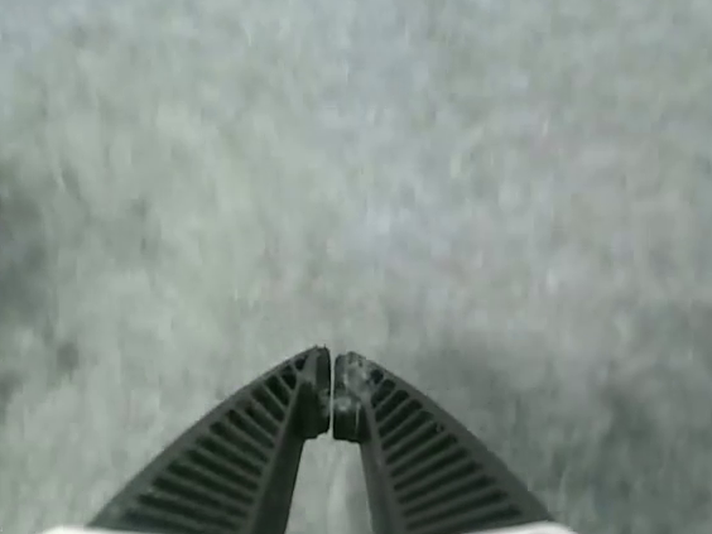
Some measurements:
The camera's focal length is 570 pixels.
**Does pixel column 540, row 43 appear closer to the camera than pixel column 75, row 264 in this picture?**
Nope.

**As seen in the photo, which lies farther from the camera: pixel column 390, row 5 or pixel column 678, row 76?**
Pixel column 390, row 5.

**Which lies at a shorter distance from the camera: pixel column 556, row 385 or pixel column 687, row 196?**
Pixel column 556, row 385.

